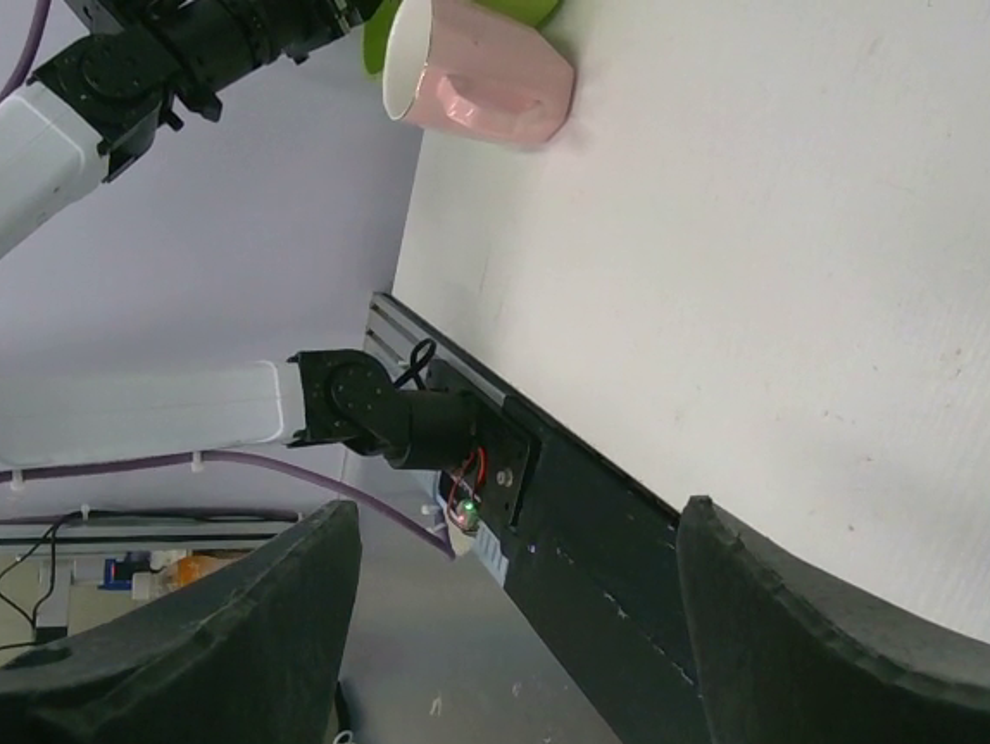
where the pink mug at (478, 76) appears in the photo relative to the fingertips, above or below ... Above.
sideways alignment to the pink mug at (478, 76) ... Left 2.9 centimeters.
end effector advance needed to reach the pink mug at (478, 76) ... 37.1 centimeters.
